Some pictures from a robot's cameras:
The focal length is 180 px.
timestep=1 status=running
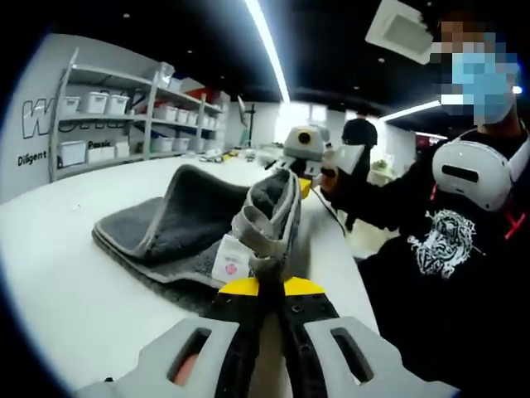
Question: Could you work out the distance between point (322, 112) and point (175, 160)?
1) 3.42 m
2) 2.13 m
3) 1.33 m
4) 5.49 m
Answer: 4

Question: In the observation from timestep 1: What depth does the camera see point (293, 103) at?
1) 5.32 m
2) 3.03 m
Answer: 1

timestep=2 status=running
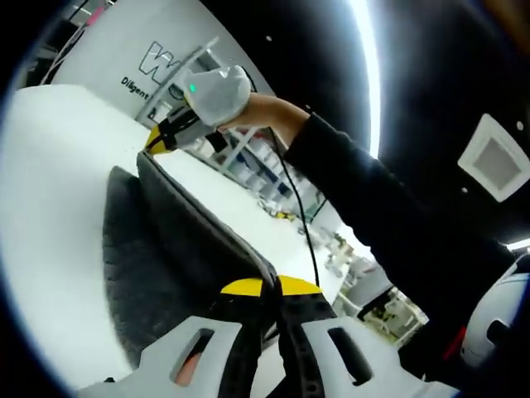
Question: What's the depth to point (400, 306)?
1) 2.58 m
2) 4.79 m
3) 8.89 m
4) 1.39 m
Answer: 1

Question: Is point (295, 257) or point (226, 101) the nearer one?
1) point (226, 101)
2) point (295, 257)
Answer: 1

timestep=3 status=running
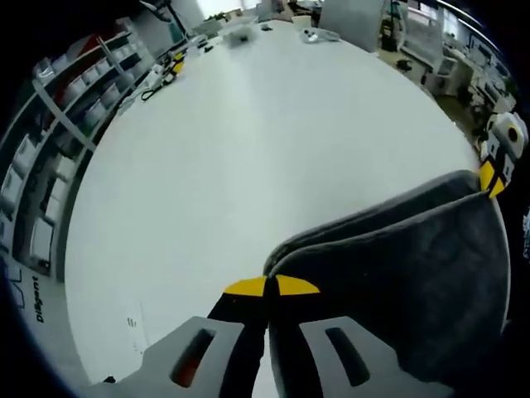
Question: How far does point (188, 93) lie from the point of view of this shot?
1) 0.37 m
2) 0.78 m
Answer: 1

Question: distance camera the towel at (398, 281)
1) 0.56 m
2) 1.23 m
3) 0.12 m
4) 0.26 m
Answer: 3

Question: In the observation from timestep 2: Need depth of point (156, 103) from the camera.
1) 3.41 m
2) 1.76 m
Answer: 2

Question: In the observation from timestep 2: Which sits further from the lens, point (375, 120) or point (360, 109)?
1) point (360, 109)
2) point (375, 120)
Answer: 1

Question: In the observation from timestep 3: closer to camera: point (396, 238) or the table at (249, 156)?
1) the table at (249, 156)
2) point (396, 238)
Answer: 2

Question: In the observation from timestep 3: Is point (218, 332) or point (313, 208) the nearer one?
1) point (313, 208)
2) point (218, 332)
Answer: 2

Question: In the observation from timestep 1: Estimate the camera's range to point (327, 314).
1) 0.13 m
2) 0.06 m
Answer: 2

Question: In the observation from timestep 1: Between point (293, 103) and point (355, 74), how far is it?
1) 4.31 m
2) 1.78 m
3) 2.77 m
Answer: 3

